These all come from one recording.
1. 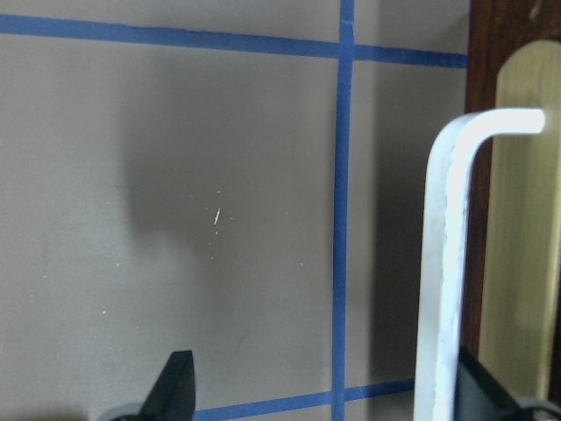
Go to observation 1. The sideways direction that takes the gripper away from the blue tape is left.
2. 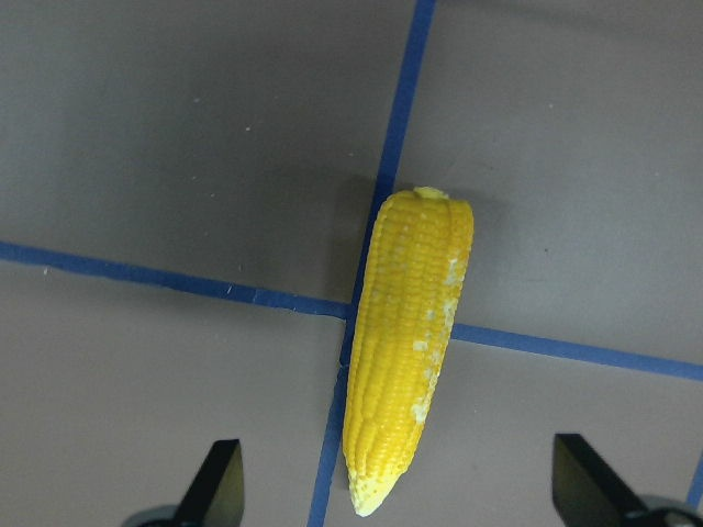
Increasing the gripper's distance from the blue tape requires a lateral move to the right.
